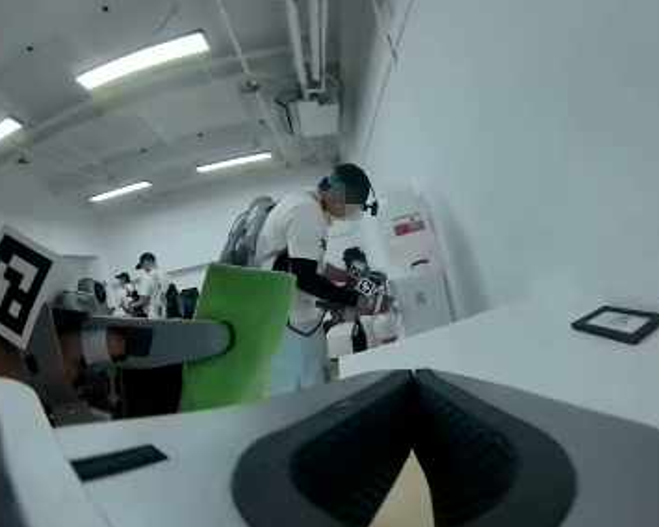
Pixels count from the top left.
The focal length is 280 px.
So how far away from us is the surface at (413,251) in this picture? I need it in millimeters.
1563
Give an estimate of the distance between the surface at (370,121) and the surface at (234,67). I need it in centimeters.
213
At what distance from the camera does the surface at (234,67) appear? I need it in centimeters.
324
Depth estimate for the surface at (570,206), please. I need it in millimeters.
490
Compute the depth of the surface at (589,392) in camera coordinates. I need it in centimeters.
27
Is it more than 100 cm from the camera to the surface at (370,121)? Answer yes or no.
Yes
